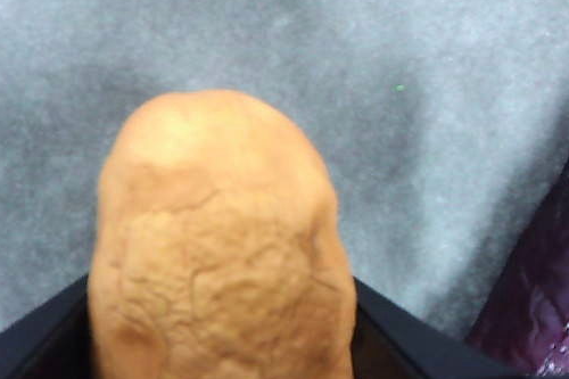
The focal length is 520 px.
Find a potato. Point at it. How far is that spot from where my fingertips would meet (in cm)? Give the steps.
Where the fingertips would meet: pixel (215, 280), depth ≈ 13.3 cm
Potato: pixel (219, 279), depth ≈ 8.4 cm
Forward = object depth − fingertip depth = 8.4 − 13.3 = -4.9 cm
Right of the fingertips ≈ 0.1 cm
Down from the fingertips ≈ -1.0 cm
Distance = √(forward² + right² + down²) = √((-4.9)² + 0.1² + (-1.0)²) = 5.0 cm
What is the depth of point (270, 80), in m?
0.152
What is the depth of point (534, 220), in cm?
15.3
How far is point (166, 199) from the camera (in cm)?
8.8
